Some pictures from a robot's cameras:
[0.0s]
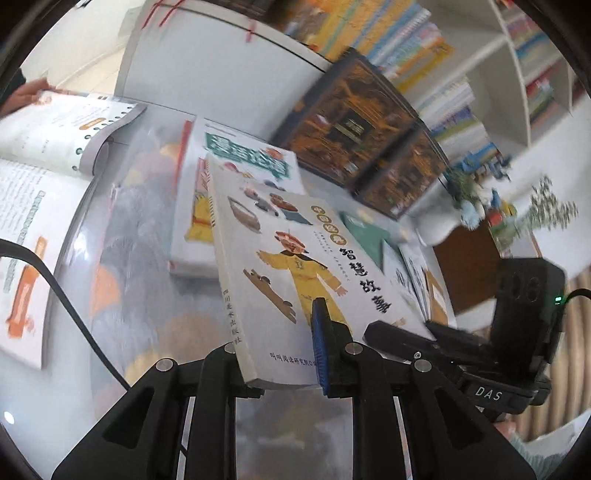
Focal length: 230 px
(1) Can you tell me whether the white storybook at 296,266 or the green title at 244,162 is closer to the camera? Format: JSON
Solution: {"estimate": "white storybook"}
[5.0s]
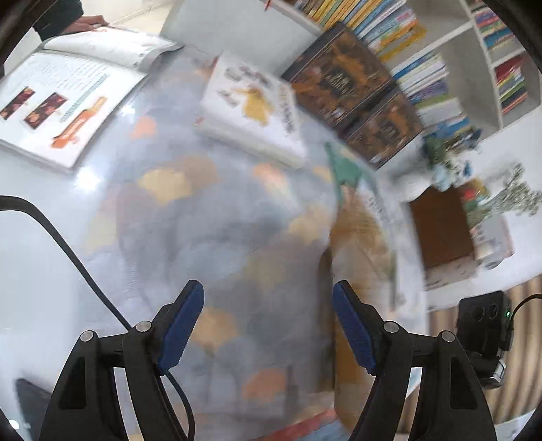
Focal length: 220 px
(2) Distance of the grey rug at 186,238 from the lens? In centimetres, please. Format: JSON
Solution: {"estimate_cm": 19}
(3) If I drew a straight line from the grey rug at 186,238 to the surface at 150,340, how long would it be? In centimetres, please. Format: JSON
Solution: {"estimate_cm": 13}
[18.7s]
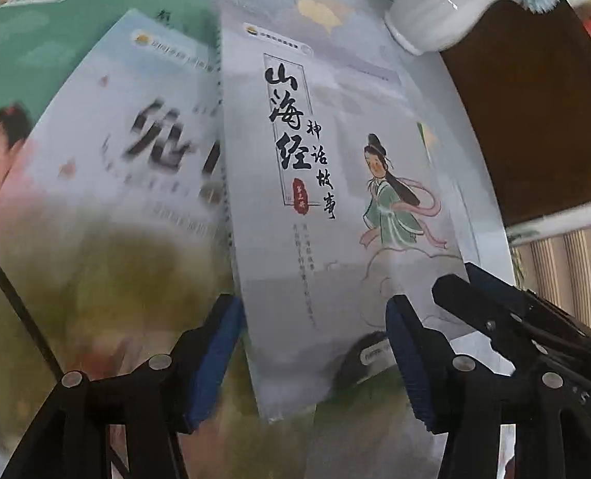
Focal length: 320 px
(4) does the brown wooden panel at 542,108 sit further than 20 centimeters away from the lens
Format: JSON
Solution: {"estimate": true}
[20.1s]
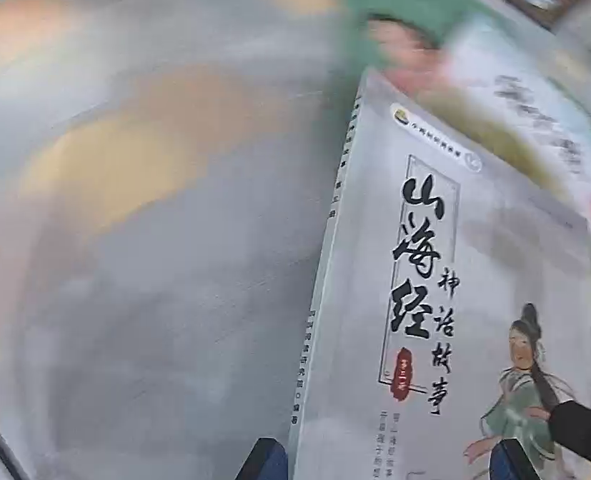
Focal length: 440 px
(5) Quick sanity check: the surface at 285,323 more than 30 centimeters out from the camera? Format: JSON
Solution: {"estimate": false}
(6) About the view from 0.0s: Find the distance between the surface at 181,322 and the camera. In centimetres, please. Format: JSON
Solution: {"estimate_cm": 16}
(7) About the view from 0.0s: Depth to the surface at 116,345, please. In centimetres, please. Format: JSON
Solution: {"estimate_cm": 12}
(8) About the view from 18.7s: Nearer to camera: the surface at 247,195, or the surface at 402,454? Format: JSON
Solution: {"estimate": "surface at 247,195"}
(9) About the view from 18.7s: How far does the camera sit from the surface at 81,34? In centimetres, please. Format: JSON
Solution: {"estimate_cm": 11}
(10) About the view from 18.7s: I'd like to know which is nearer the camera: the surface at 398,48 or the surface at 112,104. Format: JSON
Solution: {"estimate": "surface at 112,104"}
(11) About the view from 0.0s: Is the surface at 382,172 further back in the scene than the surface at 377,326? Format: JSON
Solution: {"estimate": true}
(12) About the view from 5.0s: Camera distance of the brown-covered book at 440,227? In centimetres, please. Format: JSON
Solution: {"estimate_cm": 62}
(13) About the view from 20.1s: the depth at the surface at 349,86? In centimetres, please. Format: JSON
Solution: {"estimate_cm": 20}
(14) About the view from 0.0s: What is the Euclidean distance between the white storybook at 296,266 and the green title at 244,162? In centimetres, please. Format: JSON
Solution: {"estimate_cm": 16}
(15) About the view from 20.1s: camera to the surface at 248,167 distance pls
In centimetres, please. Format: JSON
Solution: {"estimate_cm": 16}
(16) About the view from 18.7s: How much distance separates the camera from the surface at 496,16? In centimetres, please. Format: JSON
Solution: {"estimate_cm": 30}
